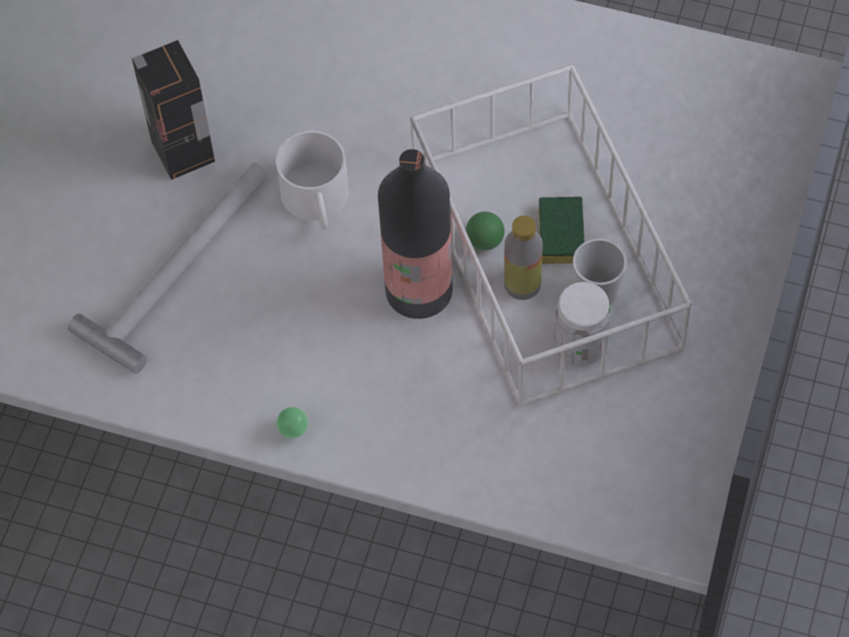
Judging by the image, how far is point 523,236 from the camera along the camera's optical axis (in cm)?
283.3

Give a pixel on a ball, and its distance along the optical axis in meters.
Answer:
[485, 231], 2.952 meters

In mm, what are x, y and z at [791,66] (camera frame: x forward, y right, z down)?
(3122, 503, -345)

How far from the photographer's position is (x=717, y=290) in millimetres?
2955

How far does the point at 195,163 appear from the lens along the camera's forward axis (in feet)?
10.016

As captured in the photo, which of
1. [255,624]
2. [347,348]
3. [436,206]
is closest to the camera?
[436,206]

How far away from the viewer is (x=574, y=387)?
9.474 ft

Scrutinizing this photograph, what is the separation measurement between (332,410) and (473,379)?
0.184m

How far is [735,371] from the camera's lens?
2897 mm

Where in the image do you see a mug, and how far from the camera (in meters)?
(313, 176), 3.051 meters

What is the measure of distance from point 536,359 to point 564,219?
0.900ft

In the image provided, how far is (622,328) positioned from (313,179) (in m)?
0.507

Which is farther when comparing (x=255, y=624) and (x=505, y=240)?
(x=255, y=624)

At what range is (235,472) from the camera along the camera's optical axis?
3723mm

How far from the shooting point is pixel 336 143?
299.0 cm

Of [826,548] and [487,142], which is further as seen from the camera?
[826,548]

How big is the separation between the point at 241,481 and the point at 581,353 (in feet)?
3.290

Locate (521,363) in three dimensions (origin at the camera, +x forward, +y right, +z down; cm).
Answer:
(277.9, 11.9, 5.5)

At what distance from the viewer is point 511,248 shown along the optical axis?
9.392 ft
